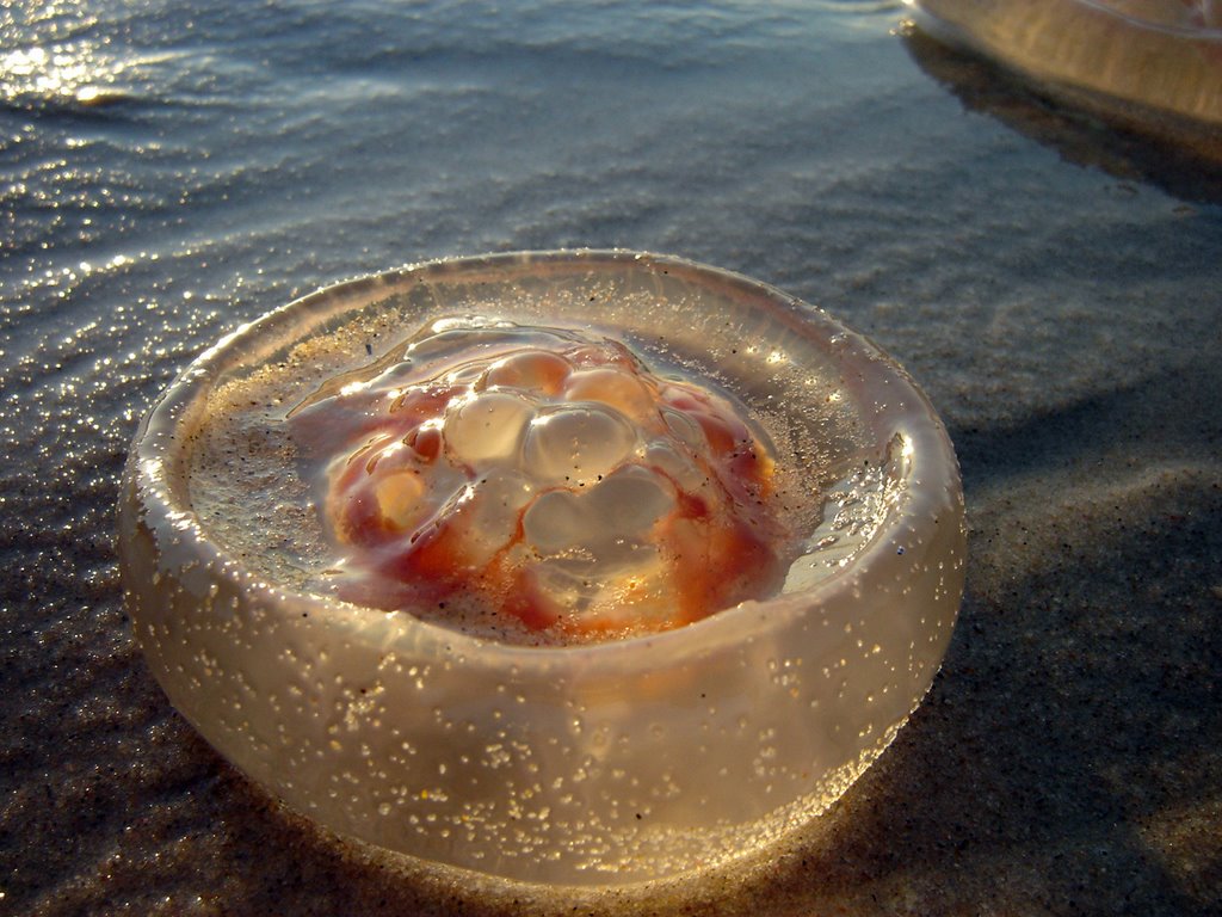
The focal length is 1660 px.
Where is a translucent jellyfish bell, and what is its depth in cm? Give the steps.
Pixel: (517, 705)
Edges: (125, 576), (957, 582)
Size in pixels = sqrt((957 - 125)^2 + (582 - 576)^2) = 832 px
Actual size: about 14.5 cm
Distance from the camera = focal length * actual size / size in pixels = 1660 * 14.5 / 832 = 28.9 cm
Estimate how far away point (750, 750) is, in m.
0.276
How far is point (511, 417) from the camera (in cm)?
30.9
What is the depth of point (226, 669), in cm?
28.7
